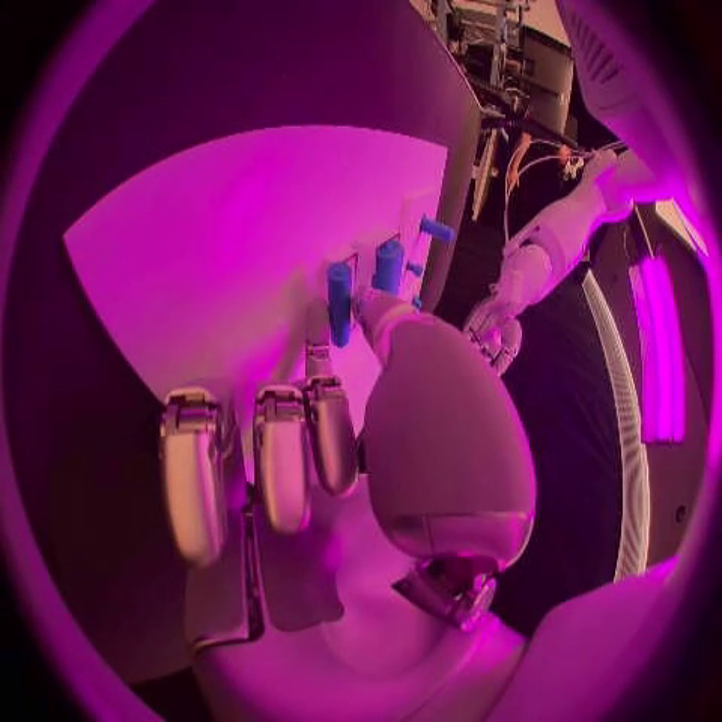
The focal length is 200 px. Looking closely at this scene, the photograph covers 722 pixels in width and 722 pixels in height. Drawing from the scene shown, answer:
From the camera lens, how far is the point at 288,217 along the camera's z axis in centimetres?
9.0

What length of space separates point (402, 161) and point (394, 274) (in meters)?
0.095

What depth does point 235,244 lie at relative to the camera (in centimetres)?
7.4

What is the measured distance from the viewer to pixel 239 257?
0.078 metres

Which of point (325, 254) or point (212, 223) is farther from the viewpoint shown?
point (325, 254)

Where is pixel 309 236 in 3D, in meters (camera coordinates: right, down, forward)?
(-0.027, -0.057, 0.108)

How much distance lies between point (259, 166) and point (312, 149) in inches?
1.27

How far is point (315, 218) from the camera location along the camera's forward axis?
105mm

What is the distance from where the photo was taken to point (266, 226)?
83 mm

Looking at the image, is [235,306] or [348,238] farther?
[348,238]

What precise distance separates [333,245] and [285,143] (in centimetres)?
6.3

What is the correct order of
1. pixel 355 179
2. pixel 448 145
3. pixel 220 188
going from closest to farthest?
pixel 220 188, pixel 355 179, pixel 448 145

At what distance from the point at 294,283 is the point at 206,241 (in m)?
0.055

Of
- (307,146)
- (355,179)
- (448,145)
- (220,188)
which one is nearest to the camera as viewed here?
(220,188)

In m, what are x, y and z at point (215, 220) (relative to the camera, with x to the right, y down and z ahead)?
(-0.055, -0.044, 0.062)

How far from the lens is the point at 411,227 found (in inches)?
8.29

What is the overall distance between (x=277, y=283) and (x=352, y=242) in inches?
2.67

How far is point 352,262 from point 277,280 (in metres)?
0.055

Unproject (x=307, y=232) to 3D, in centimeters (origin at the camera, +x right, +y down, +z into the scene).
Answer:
(-2.7, -5.8, 10.5)

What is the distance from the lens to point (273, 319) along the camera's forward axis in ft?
0.358

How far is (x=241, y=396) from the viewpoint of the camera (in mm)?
108

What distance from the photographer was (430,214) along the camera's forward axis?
26.2 cm
